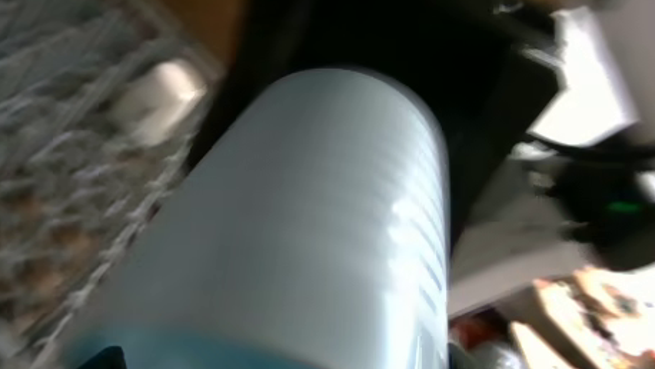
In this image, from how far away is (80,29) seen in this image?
57.2cm

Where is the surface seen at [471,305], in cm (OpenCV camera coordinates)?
(12.9, 11.0, 43.2)

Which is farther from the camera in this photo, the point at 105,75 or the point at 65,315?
the point at 105,75

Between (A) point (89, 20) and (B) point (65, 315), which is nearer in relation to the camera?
(B) point (65, 315)

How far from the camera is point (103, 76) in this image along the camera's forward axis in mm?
565

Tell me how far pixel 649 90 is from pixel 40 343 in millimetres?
453

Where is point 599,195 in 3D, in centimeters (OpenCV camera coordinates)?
(20.0, 0.8, 36.2)

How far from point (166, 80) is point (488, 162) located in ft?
1.513

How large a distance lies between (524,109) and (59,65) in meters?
0.546

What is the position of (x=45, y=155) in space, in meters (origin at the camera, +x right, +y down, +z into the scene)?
(-0.285, -0.030, 0.442)

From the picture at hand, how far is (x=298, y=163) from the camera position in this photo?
94 mm

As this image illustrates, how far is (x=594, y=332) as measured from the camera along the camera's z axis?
8.442 feet

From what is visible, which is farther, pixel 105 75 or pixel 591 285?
pixel 591 285

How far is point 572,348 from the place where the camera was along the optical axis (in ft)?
7.565

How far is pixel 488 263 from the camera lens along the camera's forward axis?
40.6 cm

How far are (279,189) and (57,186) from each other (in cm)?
43.5

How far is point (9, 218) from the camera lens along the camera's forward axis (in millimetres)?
383

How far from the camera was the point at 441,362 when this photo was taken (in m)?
0.079

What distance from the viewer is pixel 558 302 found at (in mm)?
2450

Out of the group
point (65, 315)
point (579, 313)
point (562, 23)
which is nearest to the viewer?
point (562, 23)

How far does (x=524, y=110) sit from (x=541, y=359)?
1498 millimetres

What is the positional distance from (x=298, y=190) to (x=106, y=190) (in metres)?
0.459

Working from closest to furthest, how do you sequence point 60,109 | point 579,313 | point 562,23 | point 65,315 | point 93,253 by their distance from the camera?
point 562,23
point 65,315
point 93,253
point 60,109
point 579,313
